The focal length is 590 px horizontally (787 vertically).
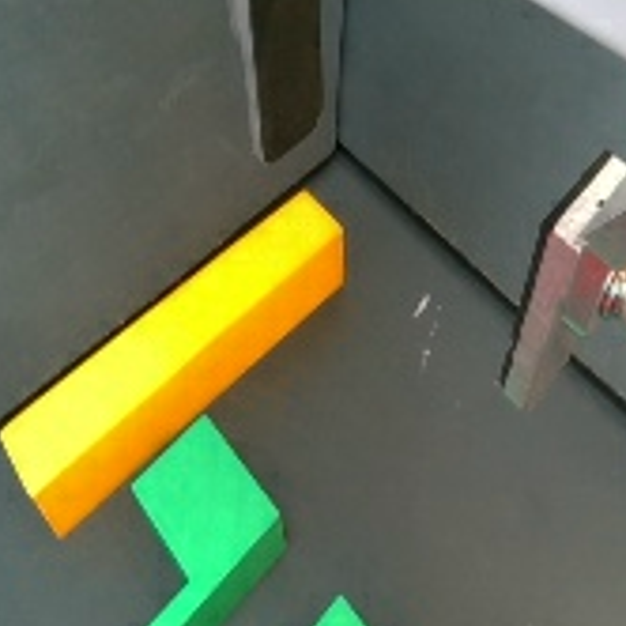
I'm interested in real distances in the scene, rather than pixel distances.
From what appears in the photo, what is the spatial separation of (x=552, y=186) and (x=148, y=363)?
0.246m

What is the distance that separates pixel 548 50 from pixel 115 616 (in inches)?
12.94

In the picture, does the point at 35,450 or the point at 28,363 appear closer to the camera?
the point at 35,450

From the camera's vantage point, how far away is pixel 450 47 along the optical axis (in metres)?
0.383

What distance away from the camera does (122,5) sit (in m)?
0.327

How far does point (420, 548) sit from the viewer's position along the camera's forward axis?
297mm

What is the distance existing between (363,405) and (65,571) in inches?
6.67

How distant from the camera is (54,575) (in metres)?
0.302

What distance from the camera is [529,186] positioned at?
0.360 m

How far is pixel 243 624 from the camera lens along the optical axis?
11.16 inches

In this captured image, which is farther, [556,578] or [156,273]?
[156,273]

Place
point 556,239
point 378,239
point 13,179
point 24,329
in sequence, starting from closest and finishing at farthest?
point 556,239
point 13,179
point 24,329
point 378,239

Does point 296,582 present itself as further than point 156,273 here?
No

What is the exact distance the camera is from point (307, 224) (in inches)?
14.31

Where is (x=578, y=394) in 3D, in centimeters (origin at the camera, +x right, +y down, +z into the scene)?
(15.8, 3.6, 33.7)

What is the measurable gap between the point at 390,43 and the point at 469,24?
0.199ft

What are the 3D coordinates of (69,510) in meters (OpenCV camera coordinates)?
(-0.123, 0.076, 0.306)

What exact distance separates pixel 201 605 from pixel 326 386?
0.123 meters

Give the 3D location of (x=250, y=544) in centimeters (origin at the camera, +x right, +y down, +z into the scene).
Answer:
(-2.8, 8.0, 27.1)

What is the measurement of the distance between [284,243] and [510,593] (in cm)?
19.3

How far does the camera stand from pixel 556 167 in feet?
1.145

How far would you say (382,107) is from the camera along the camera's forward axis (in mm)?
421

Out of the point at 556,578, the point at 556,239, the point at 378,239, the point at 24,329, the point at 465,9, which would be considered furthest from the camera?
the point at 378,239
